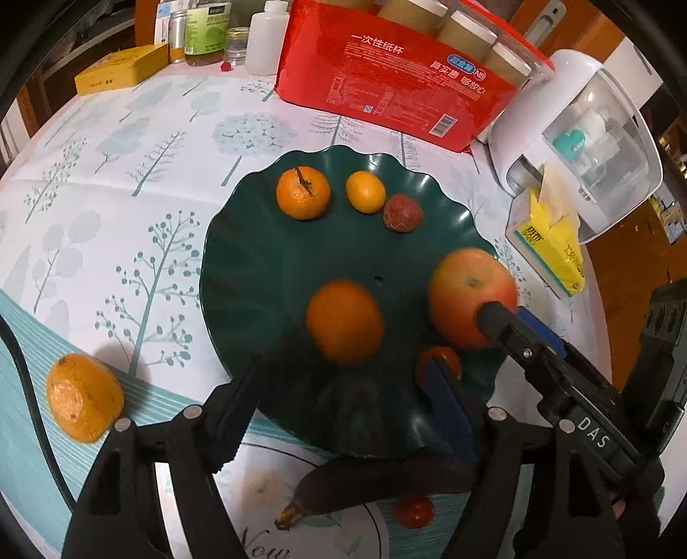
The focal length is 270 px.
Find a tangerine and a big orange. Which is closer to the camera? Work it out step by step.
Tangerine: at (302, 192), depth ≈ 16.7 cm
Big orange: at (344, 320), depth ≈ 13.8 cm
Depths: 13.8 < 16.7
Answer: big orange
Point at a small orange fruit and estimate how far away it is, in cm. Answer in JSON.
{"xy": [365, 191], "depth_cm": 19.5}
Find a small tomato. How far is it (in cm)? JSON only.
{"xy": [413, 511], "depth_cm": 12.3}
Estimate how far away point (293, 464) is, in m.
0.136
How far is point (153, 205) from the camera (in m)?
0.167
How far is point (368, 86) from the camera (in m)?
0.229
